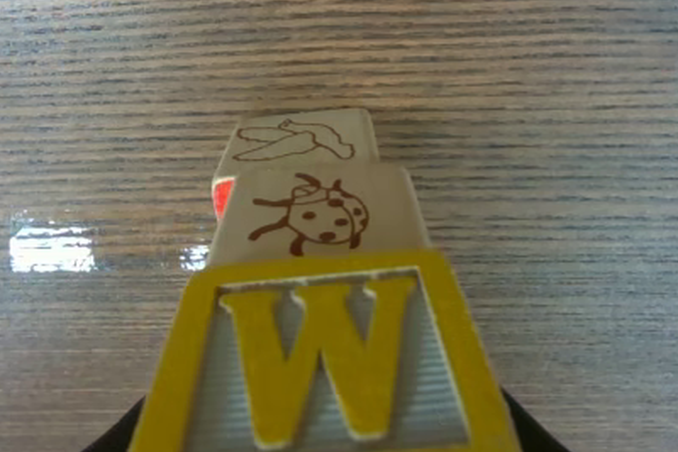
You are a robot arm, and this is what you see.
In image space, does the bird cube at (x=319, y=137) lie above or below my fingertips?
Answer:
above
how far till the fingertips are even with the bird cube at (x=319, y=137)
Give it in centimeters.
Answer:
2.7
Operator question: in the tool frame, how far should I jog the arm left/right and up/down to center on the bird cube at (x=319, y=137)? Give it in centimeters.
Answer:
0.2 to the left; 3.0 up
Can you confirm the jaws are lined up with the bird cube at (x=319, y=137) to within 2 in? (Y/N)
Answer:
Y
